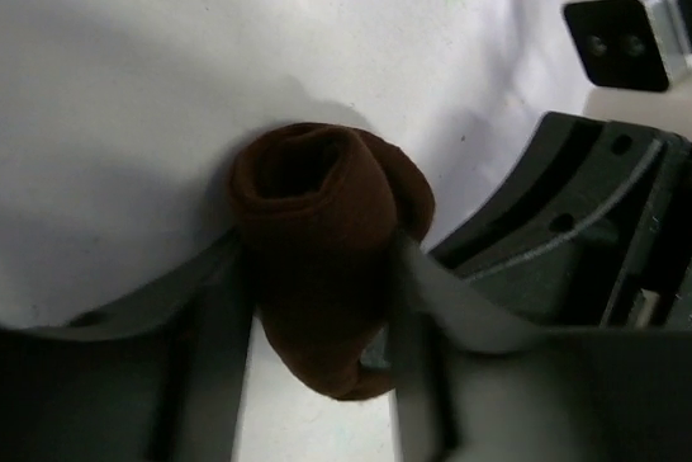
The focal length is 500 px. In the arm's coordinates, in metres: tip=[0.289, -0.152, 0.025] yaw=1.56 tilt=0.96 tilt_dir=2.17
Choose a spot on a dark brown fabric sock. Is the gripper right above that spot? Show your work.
Dark brown fabric sock: pixel (322, 193)
Where the gripper would land: (278, 209)
Error right in the image: about -0.014 m (measured in the arm's xy plane; from this camera angle, the point appears right of the landing spot)
Error up in the image: about 0.021 m
Image right, in the arm's axes = (cos(yaw), sin(yaw)) = (cos(1.56), sin(1.56)) = (0.011, 1.000)
Image up, in the arm's axes = (-sin(yaw), cos(yaw)) = (-1.000, 0.011)
Move = error right * image right + error up * image up = -0.014 * (0.011, 1.000) + 0.021 * (-1.000, 0.011) = (-0.021, -0.014) m
Target = tip + move = (0.289, -0.152) + (-0.021, -0.014) = (0.268, -0.166) m
Distance to move = sqrt((-0.021)^2 + (-0.014)^2) = 0.025 m
Lined up (within 0.02 m)? 0.025 >= 0.02, so no
